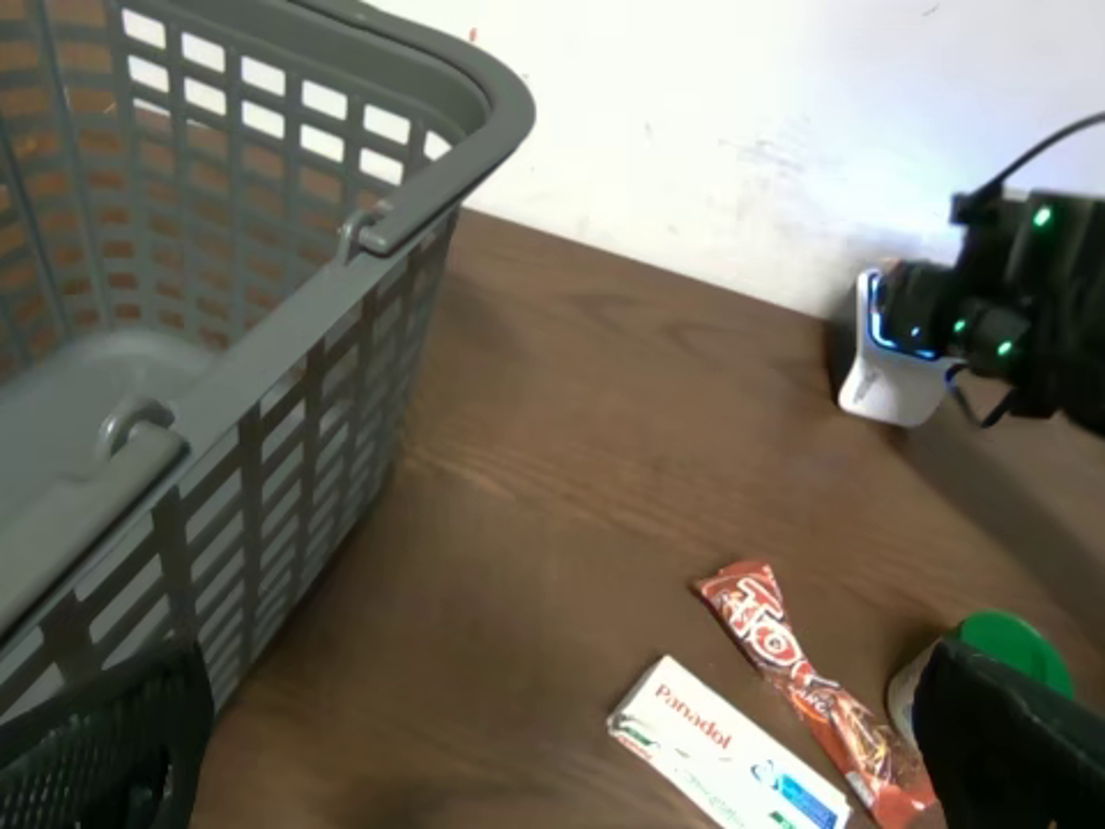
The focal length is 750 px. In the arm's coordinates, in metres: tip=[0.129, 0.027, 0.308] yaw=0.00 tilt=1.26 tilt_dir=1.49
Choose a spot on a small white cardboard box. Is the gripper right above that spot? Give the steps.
Small white cardboard box: pixel (744, 779)
Where the gripper would land: below the picture
Gap right in the picture: about 0.174 m
Gap up in the picture: about 0.104 m
Picture right, in the arm's axes = (cos(yaw), sin(yaw)) = (cos(0.00), sin(0.00)) = (1.000, 0.000)
Picture up, in the arm's axes = (-sin(yaw), cos(yaw)) = (0.000, 1.000)
Move = gap right * picture right + gap up * picture up = 0.174 * (1.000, 0.000) + 0.104 * (0.000, 1.000) = (0.174, 0.104) m
New position = tip + move = (0.129, 0.027) + (0.174, 0.104) = (0.303, 0.131) m
Length of the move = sqrt(0.174^2 + 0.104^2) = 0.203 m
Lined up (within 0.02 m)? 0.203 >= 0.02, so no
